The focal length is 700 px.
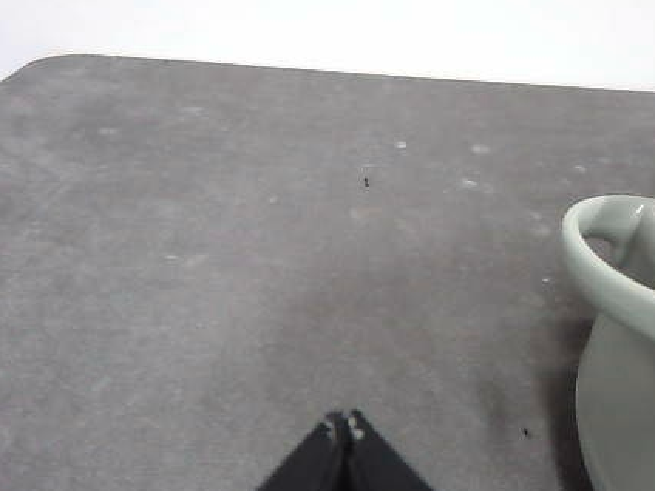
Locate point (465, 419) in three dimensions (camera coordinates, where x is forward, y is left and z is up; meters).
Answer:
(0.300, -0.060, -0.076)

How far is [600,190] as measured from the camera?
1.701 feet

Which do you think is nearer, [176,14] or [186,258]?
[186,258]

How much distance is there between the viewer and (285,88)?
0.69 m

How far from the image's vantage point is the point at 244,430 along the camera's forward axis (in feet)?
0.95

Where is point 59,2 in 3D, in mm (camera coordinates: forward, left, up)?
(725, 266, 241)

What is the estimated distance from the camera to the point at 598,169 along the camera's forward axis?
55.4cm

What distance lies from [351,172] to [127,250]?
0.611 feet

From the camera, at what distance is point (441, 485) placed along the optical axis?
0.27 meters

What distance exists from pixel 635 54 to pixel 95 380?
0.65 m

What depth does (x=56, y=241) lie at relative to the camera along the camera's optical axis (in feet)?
1.36

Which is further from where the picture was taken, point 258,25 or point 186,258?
point 258,25

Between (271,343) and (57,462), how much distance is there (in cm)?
11.0

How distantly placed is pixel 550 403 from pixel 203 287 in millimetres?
187

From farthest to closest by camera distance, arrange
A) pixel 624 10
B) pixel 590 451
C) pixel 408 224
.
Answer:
1. pixel 624 10
2. pixel 408 224
3. pixel 590 451

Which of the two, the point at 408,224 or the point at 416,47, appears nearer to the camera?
the point at 408,224

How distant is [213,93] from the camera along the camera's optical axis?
66.6 centimetres

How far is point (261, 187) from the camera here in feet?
1.62

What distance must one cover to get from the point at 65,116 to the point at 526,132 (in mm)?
390

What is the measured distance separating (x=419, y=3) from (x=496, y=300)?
0.43 m

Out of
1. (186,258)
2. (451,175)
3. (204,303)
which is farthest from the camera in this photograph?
(451,175)

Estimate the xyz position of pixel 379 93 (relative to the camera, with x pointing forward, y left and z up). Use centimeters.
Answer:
(69.5, -5.1, 14.8)

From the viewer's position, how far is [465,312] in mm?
371
